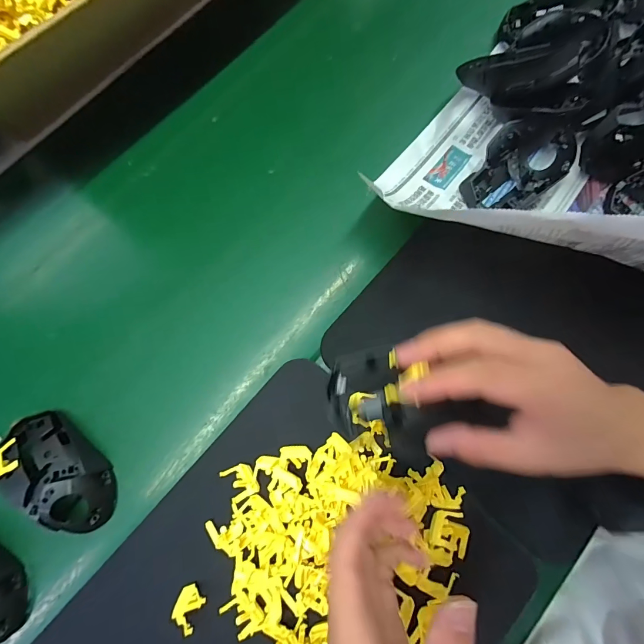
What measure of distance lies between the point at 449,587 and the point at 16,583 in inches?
14.54

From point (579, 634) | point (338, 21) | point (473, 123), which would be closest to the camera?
point (579, 634)

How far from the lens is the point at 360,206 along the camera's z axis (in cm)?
38.2

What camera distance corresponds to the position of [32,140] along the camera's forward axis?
0.413m

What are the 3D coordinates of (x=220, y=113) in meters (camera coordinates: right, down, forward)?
(-0.116, -0.242, 0.410)

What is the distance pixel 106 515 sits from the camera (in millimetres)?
317

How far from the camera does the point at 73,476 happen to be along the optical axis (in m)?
0.310

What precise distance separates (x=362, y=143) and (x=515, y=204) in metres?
0.181

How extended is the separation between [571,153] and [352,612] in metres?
0.417

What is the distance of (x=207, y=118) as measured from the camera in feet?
1.345

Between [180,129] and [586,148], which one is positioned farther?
[180,129]

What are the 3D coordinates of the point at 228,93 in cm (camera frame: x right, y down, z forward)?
(-10.6, -26.6, 41.1)

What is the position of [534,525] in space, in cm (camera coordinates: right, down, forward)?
(19.6, 18.7, 31.2)

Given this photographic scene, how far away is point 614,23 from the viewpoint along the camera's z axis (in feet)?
1.196

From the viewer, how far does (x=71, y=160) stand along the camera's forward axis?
645 mm

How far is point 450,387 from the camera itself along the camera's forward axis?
19.3 cm

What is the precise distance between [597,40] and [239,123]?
0.395 metres

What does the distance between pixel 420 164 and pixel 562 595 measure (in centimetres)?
43.6

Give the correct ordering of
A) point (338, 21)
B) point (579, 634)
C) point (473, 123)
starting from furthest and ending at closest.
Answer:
point (338, 21) > point (473, 123) > point (579, 634)

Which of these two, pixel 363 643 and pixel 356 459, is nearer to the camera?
pixel 363 643

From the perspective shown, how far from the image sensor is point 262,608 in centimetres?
29.1

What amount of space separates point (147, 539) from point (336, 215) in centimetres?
36.6

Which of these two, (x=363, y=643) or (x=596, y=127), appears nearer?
(x=363, y=643)
